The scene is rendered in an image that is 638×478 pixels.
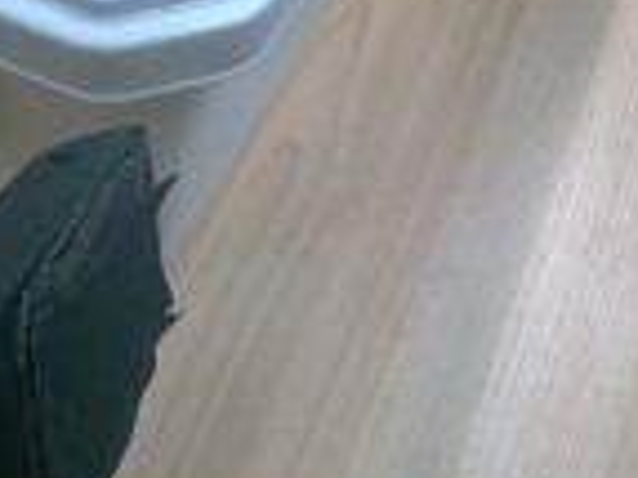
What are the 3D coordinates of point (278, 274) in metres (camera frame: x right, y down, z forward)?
(-0.009, 0.008, 0.235)

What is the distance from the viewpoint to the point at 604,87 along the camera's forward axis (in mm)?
274

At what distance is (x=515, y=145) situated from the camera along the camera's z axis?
0.855 ft

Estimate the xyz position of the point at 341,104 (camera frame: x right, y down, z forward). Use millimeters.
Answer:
(6, -35, 255)

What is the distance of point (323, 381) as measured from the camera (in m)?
0.229

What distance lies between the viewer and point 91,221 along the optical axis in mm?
92

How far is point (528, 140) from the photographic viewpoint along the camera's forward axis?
0.860 ft

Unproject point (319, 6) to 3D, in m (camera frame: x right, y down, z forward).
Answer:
(0.000, -0.063, 0.264)

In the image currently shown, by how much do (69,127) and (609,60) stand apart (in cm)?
17.3

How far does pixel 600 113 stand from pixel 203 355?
13.1cm

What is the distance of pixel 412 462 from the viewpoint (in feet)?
0.741

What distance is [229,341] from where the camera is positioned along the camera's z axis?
228 millimetres

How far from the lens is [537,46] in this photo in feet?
0.897

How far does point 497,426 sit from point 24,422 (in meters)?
0.170

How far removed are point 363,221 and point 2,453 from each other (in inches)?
6.69

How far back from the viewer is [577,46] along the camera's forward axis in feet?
0.906

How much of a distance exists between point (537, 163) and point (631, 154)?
0.030 meters
